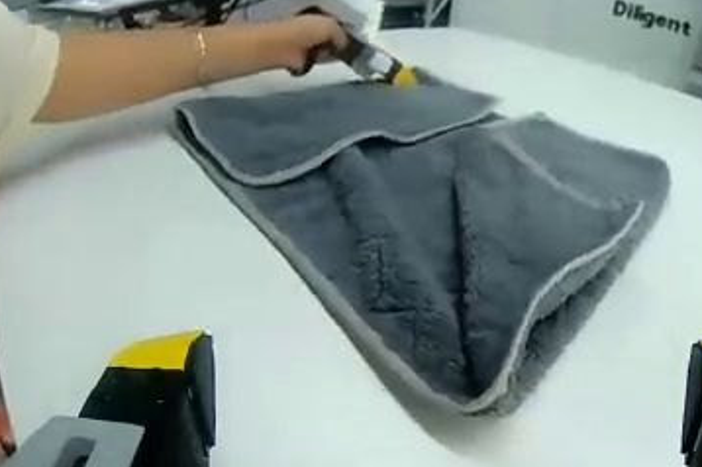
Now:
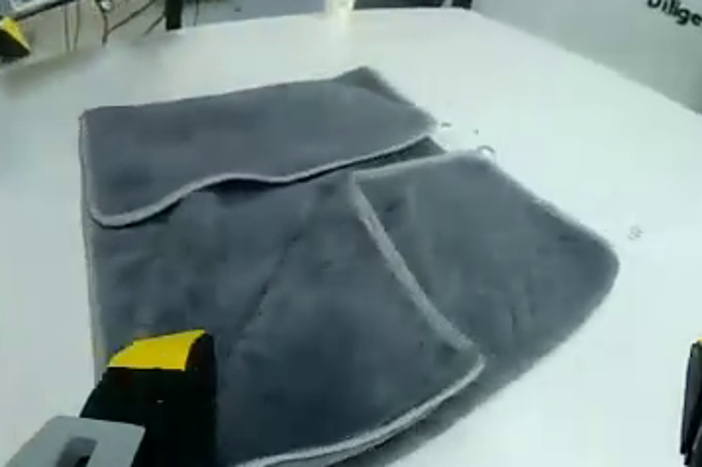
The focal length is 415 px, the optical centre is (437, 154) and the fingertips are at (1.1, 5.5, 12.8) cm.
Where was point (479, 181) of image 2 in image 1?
[553, 132]
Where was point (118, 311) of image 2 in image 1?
[319, 244]
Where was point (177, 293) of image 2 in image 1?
[377, 221]
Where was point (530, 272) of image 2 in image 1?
[618, 177]
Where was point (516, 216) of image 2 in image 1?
[590, 151]
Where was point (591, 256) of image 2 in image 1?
[651, 166]
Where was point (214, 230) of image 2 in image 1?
[377, 176]
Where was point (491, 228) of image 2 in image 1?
[578, 156]
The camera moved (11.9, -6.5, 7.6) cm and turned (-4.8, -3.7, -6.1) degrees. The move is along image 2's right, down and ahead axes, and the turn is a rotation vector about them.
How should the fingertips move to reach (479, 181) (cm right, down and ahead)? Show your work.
Same point in image 1: (553, 132)
Lens distortion: small
With the camera's turn undone = (553, 132) rotated by (4.8, 3.7, 6.1) degrees = (587, 110)
Disparity in x = 587 - 479 = 108 px
Pixels from centre = 587 - 437 = 150 px
Depth = (focal length * move right - pixels from centre * move ahead) / disparity = (415 * 11.9 - 150 * 7.6) / 108 = (4938.5 - 1140) / 108 = 3798.5 / 108 = 35.2 cm
Right of the camera = (x - centre x) * depth / focal length = (479 - 437) * 35.2 / 415 = 3.6 cm
Down from the camera = (y - centre y) * depth / focal length = (181 - 154) * 35.2 / 415 = 2.3 cm
Offset = (right, down, depth) - fingertips = (3.6, 2.3, 35.2) - (1.1, 5.5, 12.8) = (2.5, -3.2, 22.4) cm
Would closing now pinch that exact spot? no
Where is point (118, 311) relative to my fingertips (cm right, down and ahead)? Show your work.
Same point in image 1: (319, 244)
Lens distortion: too large to triangulate
Depth by eye ~ 16.8 cm
Right of the camera ~ -17.8 cm
Down from the camera ~ 8.7 cm
Offset = (right, down, depth) - fingertips = (-17.8, 8.7, 16.8) - (1.1, 5.5, 12.8) = (-18.9, 3.2, 4.0) cm
Would closing now pinch that exact spot? no
